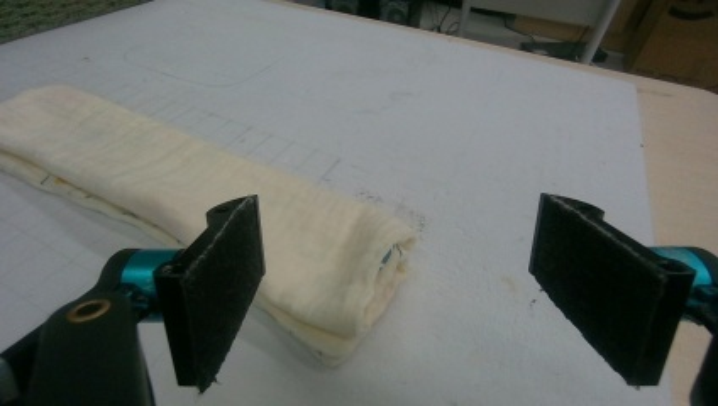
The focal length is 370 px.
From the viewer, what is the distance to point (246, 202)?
9.4 centimetres

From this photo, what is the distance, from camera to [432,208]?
0.22 metres

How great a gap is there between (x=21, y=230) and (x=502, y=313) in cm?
25.6

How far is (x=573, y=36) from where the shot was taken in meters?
2.00

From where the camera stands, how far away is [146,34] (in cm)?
40.8

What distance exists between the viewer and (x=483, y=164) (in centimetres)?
25.7

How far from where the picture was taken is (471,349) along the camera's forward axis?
0.16 meters

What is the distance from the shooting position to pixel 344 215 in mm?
195

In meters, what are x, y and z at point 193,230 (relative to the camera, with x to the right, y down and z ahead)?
(-0.077, 0.013, 0.172)

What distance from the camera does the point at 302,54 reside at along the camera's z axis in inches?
14.93

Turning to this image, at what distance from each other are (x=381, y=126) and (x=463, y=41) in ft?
0.70

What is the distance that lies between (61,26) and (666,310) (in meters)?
0.57

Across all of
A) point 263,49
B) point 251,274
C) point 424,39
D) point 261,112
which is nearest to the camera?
point 251,274

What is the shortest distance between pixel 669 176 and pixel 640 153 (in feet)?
0.09

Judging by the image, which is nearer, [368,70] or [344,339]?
[344,339]

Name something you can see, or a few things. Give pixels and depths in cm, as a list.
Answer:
- towel (212,195): 19.5 cm

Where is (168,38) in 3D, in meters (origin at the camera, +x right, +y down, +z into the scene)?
(-0.208, -0.183, 0.402)

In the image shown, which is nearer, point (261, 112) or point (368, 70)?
point (261, 112)
